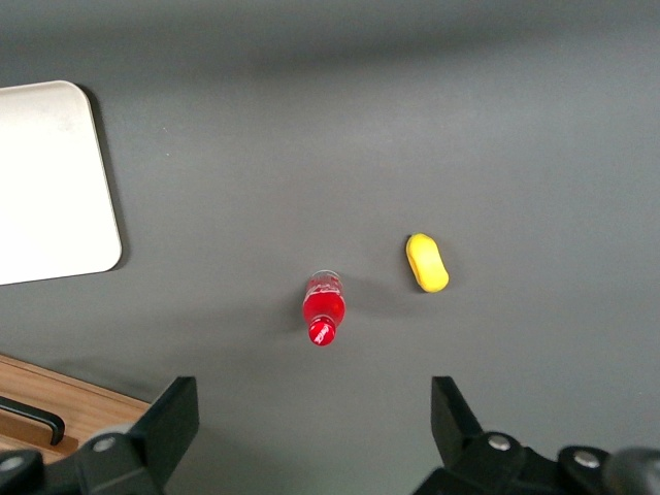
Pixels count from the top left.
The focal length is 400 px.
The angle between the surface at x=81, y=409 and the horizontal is 79 degrees.
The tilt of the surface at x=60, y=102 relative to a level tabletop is 1 degree.
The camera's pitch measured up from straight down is 9 degrees.
